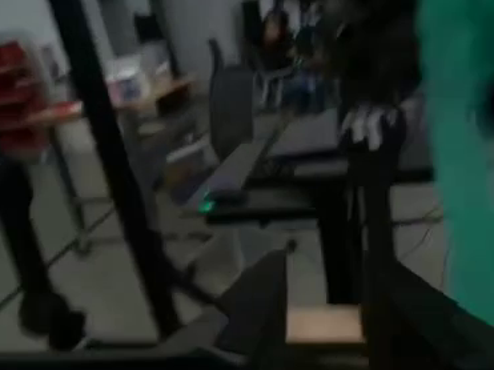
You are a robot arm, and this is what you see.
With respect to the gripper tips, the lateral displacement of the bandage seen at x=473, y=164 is 5.2 cm to the right.
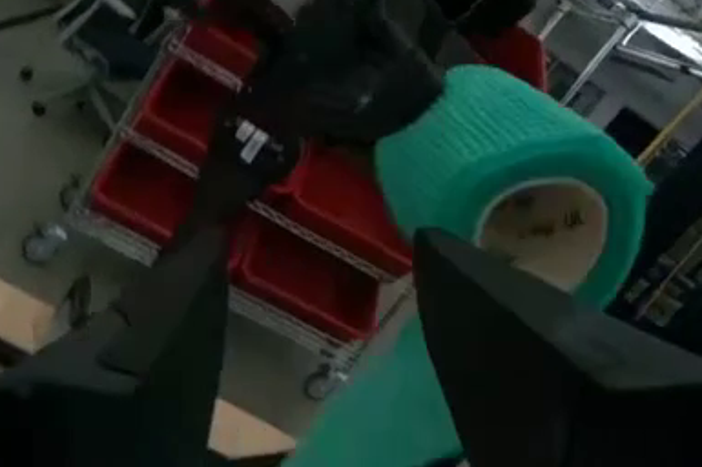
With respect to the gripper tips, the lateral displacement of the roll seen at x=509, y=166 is 5.2 cm to the right.
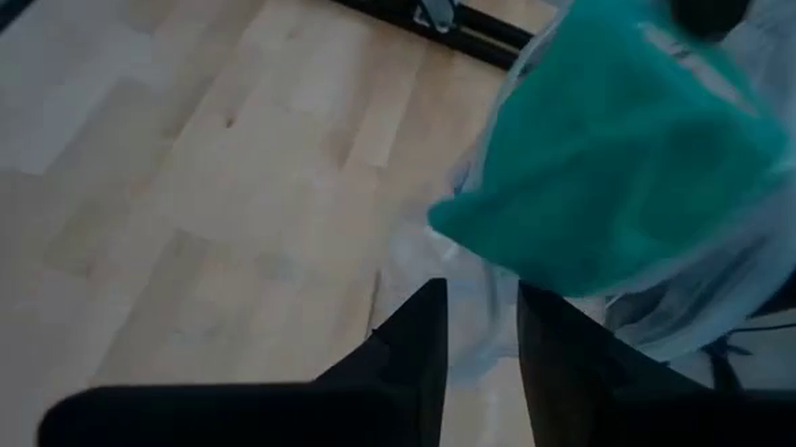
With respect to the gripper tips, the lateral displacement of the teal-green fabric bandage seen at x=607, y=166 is 2.4 cm to the right.
